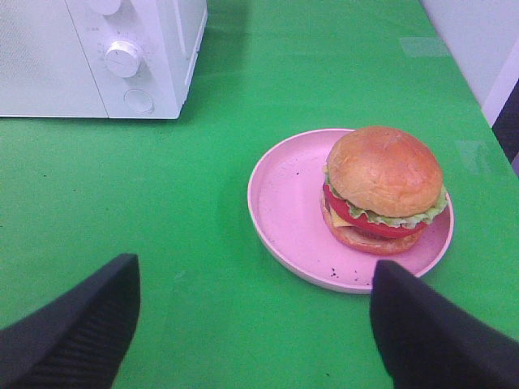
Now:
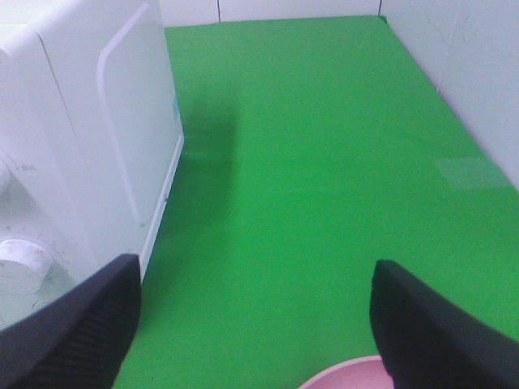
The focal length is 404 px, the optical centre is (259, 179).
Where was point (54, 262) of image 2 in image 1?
[142, 59]
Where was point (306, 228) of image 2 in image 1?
[297, 76]
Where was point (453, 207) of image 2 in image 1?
[405, 67]
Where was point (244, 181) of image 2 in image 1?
[254, 47]
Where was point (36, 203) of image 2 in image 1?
[137, 15]
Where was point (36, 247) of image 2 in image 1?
[133, 47]
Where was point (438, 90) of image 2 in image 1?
out of view
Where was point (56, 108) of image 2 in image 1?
out of view
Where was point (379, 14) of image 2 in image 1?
out of view
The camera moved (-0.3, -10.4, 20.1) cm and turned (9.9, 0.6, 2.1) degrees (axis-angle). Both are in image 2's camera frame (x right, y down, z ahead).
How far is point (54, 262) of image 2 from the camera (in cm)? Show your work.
Match in image 1: (142, 59)
Lens distortion: small
Corrected for the turn = (142, 59) rotated by (-9.9, -0.6, -2.1) degrees = (139, 136)
Shift in y = 136 - 262 = -126 px
Pixels from centre = 136 - 179 = -43 px
Depth = (focal length * move down - pixels from centre * move ahead) / shift = (404 * (-10.4) - (-43) * 20.1) / (-126) = (-4201.6 - (-864.3)) / (-126) = -3337.3 / (-126) = 26.5 cm
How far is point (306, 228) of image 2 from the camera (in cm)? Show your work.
Match in image 1: (297, 76)
Lens distortion: small
Corrected for the turn = (297, 76) rotated by (-9.9, -0.6, -2.1) degrees = (289, 147)
Shift in y = 147 - 228 = -81 px
Pixels from centre = 147 - 179 = -32 px
Depth = (focal length * move down - pixels from centre * move ahead) / shift = (404 * (-10.4) - (-32) * 20.1) / (-81) = (-4201.6 - (-643.2)) / (-81) = -3558.4 / (-81) = 43.9 cm
